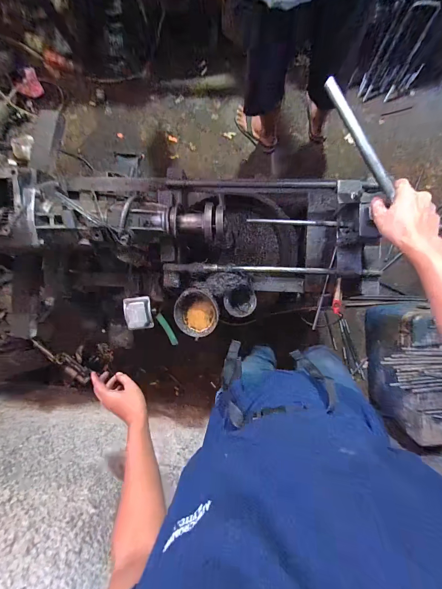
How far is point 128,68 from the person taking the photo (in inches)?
50.65

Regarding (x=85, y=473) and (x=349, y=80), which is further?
(x=349, y=80)

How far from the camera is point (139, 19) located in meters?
1.188

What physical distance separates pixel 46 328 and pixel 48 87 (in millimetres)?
1195

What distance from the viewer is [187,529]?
0.243m

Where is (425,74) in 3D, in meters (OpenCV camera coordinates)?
(0.944, -1.015, 1.271)

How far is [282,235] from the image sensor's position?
1183 mm

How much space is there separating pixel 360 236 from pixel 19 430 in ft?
4.342

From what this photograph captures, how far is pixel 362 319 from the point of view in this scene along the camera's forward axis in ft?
4.324

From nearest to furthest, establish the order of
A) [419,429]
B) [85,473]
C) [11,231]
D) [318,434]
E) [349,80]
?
[318,434], [11,231], [85,473], [419,429], [349,80]

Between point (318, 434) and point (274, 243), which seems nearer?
point (318, 434)

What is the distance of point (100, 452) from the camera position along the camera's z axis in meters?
0.981

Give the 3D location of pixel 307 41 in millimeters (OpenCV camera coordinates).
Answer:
(357, -1043, 1133)

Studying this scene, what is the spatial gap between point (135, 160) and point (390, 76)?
1209 mm

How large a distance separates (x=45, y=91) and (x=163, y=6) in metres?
0.705

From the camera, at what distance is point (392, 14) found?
105.3cm

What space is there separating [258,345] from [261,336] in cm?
4.7

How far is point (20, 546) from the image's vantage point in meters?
0.626

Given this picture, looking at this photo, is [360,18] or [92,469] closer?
[92,469]

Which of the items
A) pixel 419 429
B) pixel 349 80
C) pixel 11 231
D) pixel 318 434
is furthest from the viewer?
pixel 349 80

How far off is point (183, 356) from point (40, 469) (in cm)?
70.8

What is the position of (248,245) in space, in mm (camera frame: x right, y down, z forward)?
(121, -216, 1219)

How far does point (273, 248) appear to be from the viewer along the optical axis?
4.081 ft
